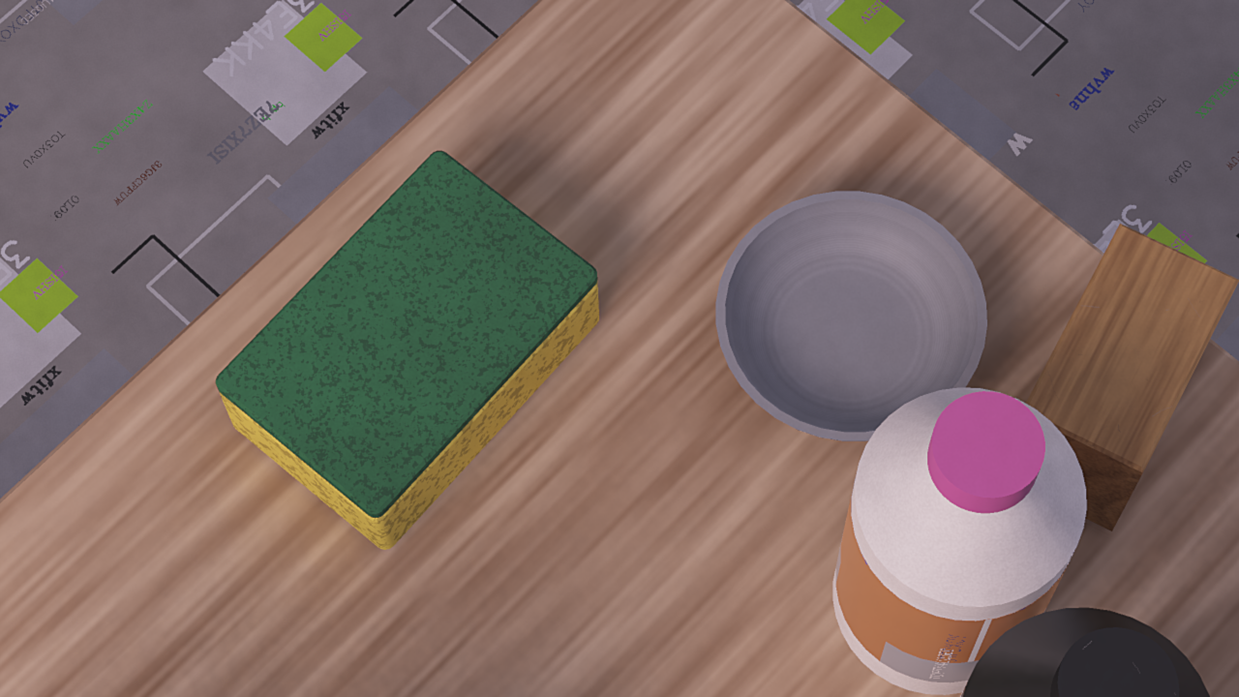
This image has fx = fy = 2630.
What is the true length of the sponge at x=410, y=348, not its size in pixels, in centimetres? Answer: Approximately 11.0 cm.
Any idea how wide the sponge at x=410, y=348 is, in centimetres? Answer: Approximately 7.6 cm.
